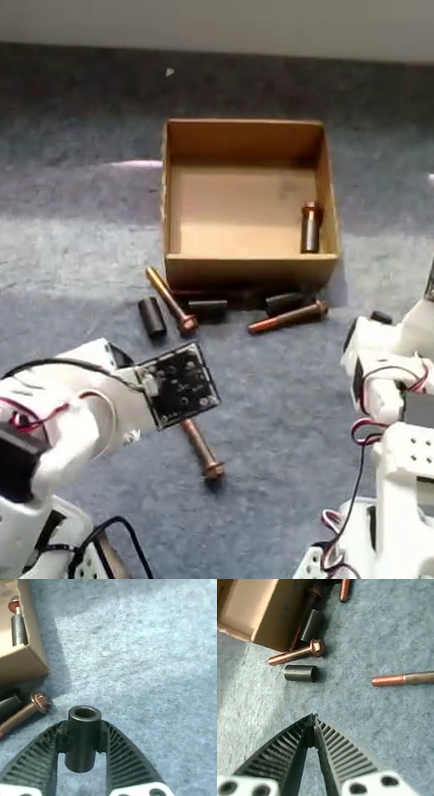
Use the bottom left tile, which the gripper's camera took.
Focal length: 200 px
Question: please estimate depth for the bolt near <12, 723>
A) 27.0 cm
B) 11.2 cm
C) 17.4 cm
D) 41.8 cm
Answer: C) 17.4 cm

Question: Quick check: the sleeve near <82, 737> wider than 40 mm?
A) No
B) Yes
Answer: A) No

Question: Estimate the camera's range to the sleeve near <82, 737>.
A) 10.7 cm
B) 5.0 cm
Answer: A) 10.7 cm

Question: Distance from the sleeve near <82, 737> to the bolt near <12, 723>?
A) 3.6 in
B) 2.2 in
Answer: A) 3.6 in

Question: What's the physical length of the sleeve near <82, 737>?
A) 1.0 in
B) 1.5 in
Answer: B) 1.5 in

